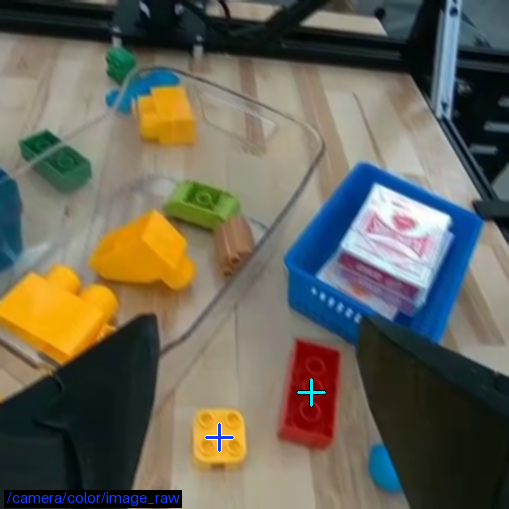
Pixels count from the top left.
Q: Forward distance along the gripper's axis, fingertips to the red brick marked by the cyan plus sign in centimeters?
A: 15.7 cm
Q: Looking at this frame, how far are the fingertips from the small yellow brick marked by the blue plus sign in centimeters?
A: 18.8 cm
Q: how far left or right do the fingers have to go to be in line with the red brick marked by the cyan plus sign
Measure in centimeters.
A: Right by 4.8 cm
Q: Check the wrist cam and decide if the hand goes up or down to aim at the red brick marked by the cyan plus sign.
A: Down
